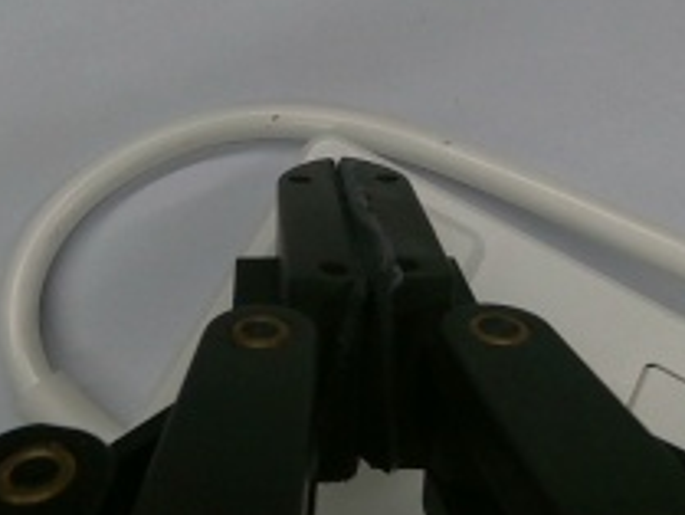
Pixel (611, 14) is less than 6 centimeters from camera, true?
No

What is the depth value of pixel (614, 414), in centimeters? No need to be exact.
6

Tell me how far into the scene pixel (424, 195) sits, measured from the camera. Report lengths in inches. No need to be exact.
4

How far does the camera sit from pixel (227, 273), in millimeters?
136

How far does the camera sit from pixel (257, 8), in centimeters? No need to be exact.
15

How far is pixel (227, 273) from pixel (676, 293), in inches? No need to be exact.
3

